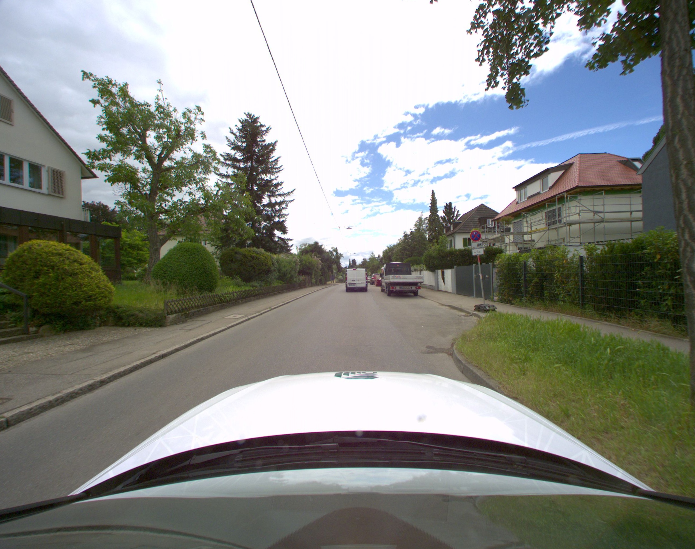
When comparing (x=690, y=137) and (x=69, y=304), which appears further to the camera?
(x=69, y=304)

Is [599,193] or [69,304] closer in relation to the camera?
[69,304]

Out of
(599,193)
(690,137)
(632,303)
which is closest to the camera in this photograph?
(690,137)

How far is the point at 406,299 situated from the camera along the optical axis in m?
14.7

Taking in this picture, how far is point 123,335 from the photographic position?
650 cm

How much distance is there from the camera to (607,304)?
21.5 ft

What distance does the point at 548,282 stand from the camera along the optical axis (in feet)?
27.6

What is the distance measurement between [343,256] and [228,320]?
1585 inches

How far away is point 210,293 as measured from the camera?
10.6 metres

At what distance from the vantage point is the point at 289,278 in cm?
2279

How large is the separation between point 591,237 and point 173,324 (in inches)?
1000

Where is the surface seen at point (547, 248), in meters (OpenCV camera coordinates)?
(6.35, -0.78, 8.47)

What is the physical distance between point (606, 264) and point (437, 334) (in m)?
4.68

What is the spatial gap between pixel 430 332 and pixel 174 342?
5.97 m

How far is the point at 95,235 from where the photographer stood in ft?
42.3

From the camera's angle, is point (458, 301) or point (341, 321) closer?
point (341, 321)

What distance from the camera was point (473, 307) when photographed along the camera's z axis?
9.92m

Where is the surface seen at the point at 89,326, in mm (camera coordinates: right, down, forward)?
(-7119, 1429, 7030)

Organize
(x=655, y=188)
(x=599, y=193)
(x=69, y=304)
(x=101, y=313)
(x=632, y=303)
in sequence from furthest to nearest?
(x=599, y=193), (x=655, y=188), (x=101, y=313), (x=69, y=304), (x=632, y=303)

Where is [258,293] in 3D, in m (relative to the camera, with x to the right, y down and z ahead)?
(-5.60, 1.19, 15.56)

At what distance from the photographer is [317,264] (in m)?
36.8

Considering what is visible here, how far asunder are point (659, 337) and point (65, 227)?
782 inches

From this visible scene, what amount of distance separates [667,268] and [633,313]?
44.9 inches
